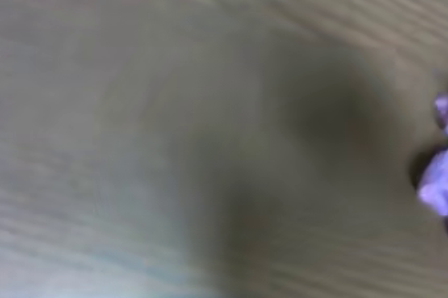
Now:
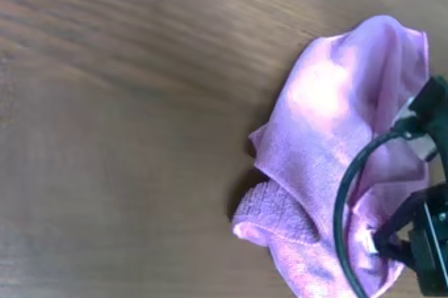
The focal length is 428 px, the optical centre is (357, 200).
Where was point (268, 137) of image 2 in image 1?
out of view
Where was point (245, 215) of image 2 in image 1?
[436, 178]
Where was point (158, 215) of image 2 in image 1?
[345, 168]
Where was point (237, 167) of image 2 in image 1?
[422, 132]
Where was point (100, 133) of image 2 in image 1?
[305, 82]
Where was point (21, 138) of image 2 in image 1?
[242, 78]
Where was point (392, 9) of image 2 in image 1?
out of view
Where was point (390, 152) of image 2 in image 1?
out of view
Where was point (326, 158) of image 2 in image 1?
out of view
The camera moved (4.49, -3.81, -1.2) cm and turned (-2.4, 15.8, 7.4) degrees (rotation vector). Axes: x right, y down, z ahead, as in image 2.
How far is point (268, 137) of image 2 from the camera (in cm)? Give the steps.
Same point in image 1: out of view, so can't triangulate
Depth ≈ 31.6 cm
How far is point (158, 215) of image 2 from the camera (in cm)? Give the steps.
Same point in image 1: (345, 168)
Lens distortion: small
Without the rotation = (345, 168) rotated by (2.4, -15.8, -7.4) degrees = (217, 158)
Shift in x = 217 − 158 = 59 px
Pixels from centre = 217 − 357 = -140 px
Depth = (focal length × move right − pixels from centre × move ahead) / shift = (428 × 4.49 − (-140) × (-1.2)) / 59 = (1921.72 − 168) / 59 = 1753.72 / 59 = 29.7 cm
